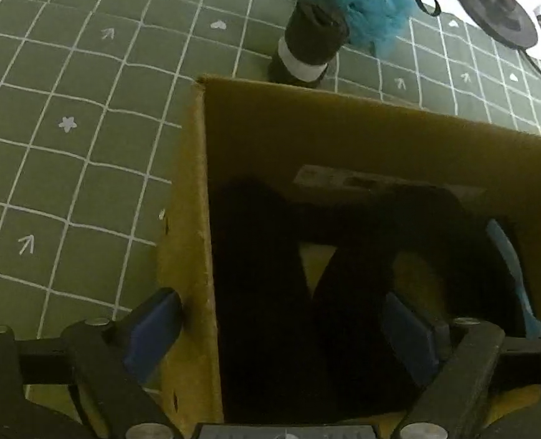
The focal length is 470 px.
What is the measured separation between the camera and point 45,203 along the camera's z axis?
0.286 metres

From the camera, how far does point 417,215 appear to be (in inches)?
9.61

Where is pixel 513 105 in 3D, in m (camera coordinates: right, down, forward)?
(0.288, -0.132, 0.485)

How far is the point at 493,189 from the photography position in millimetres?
258

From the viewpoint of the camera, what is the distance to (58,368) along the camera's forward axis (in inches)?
3.27

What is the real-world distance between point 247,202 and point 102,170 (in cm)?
13.3

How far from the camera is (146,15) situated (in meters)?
0.370

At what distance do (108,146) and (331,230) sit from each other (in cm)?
16.8

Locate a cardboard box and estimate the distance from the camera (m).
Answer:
(389, 132), 0.209 m

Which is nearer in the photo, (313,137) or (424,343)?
(424,343)

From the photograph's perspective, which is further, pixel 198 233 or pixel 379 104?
pixel 379 104

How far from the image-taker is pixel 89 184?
0.301 metres

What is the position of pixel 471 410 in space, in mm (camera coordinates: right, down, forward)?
(31, 30, 62)

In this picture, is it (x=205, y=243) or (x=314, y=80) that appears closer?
(x=205, y=243)

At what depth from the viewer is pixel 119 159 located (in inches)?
12.38

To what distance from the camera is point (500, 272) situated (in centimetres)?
24.0

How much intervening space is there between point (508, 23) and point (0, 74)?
0.613m

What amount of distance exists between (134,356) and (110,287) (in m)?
0.193

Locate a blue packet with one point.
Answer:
(514, 269)

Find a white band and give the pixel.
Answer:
(298, 67)
